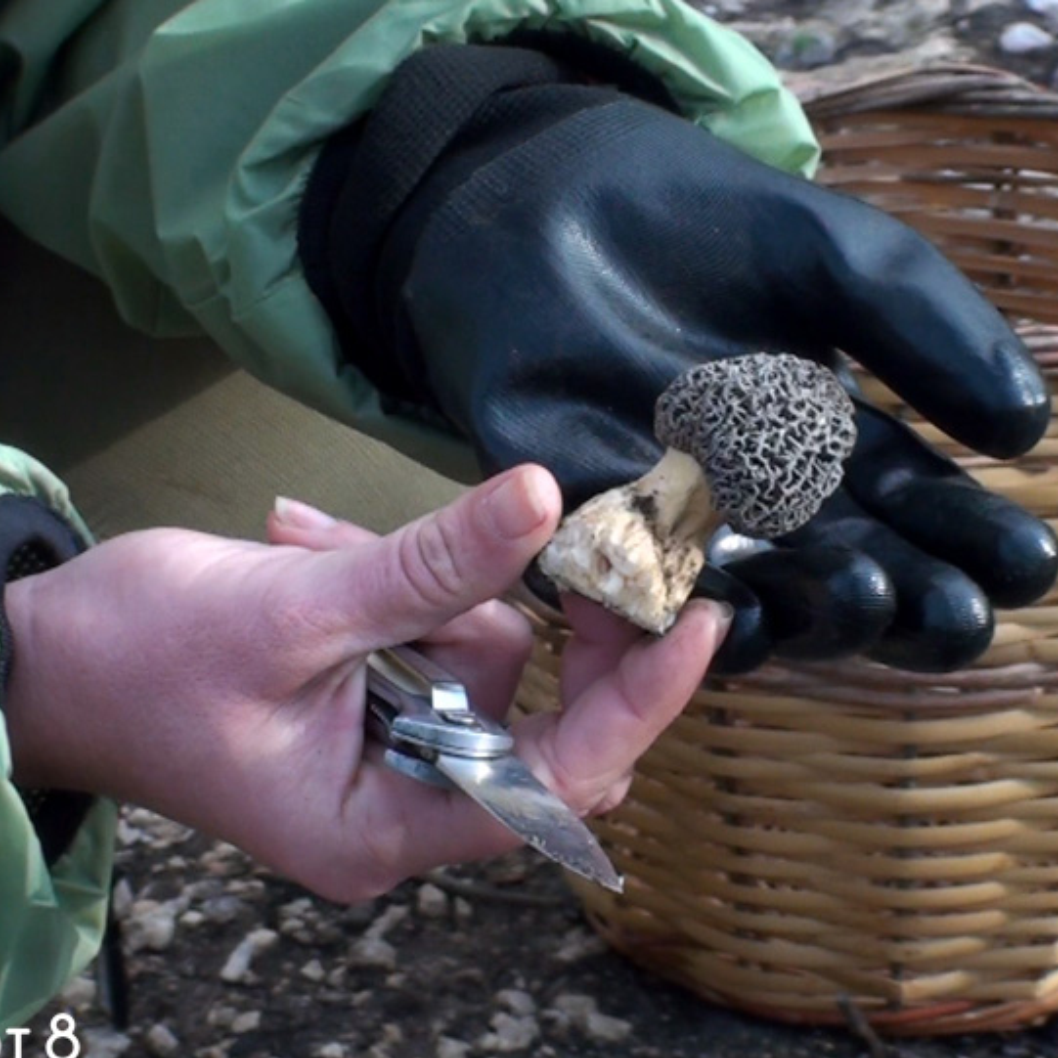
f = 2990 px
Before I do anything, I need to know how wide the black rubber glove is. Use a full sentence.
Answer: The width of the black rubber glove is 10.2 cm.
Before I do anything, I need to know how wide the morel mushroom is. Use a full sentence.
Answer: The width of the morel mushroom is 4.1 cm.
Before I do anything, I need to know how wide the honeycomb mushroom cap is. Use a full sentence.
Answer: The width of the honeycomb mushroom cap is 4.5 cm.
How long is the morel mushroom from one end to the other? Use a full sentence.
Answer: The length of the morel mushroom is about 7.9 cm.
